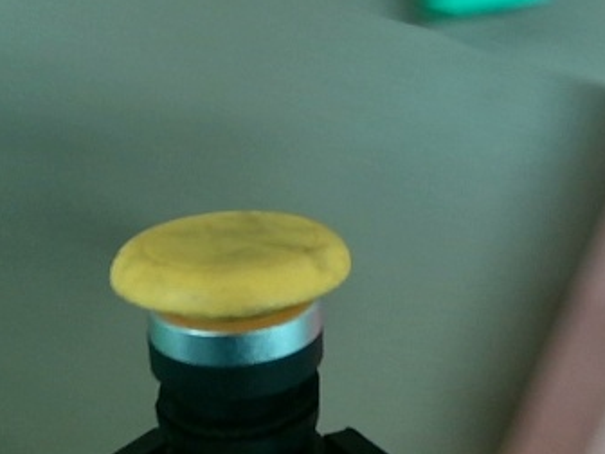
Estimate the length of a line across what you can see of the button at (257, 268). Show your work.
Physical size ≈ 3.9 cm
Endpoints: (110, 268), (350, 268)
Apparent size = 350 − 110 = 240 px
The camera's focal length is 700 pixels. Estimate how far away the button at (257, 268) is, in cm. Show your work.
Distance = focal length × physical size / apparent size = 700 × 3.9 / 240 = 11.4 cm
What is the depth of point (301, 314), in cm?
11.3
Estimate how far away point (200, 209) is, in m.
0.390
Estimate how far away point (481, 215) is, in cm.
39.0
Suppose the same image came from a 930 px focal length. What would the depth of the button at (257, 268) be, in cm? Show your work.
Distance = focal length × physical size / apparent size = 930 × 3.9 / 240 = 15.1 cm
